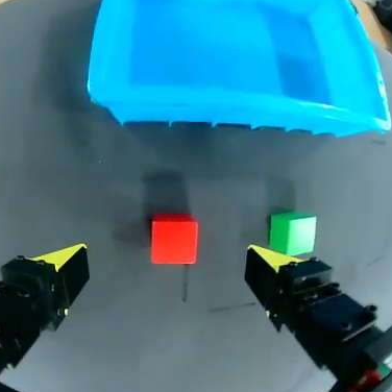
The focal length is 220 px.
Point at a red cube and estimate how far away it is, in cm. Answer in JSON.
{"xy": [174, 238], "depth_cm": 13.6}
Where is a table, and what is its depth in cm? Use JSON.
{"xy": [31, 154], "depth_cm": 16.0}
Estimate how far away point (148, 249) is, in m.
0.16
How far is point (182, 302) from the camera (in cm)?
16.1
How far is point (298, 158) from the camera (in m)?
0.17
